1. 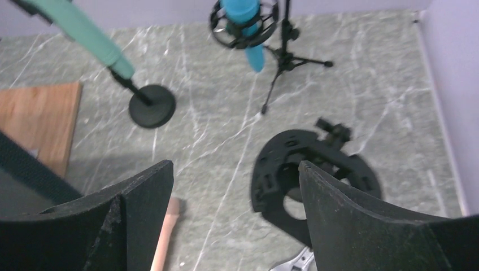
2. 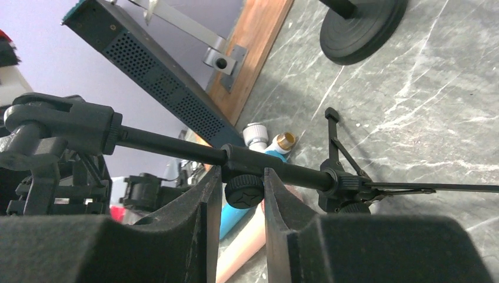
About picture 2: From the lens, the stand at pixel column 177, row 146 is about 0.151 metres away.
